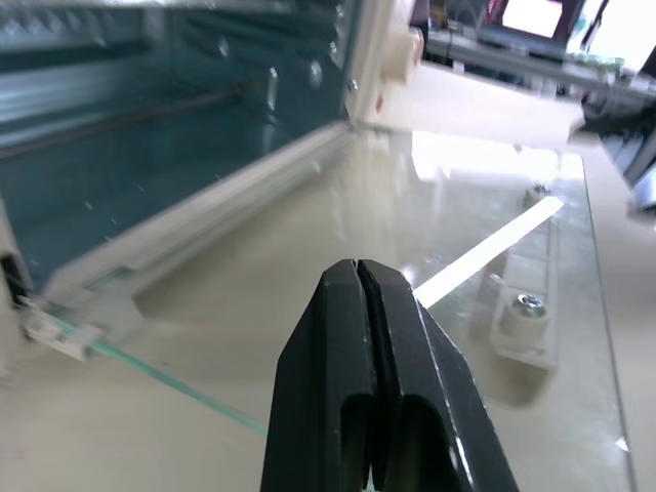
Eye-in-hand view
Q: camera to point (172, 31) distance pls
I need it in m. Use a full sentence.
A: Relative to the camera, point (172, 31) sits at a depth of 0.37 m.
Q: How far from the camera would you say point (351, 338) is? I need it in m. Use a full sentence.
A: Measured from the camera, point (351, 338) is 0.07 m away.
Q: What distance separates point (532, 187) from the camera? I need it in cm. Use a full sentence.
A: Measured from the camera, point (532, 187) is 36 cm away.
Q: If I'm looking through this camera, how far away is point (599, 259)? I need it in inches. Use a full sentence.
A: From where the picture was taken, point (599, 259) is about 11 in away.
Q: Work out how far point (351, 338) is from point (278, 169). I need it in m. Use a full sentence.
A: The actual distance between point (351, 338) and point (278, 169) is close to 0.20 m.
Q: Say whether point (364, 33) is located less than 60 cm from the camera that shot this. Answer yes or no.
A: Yes
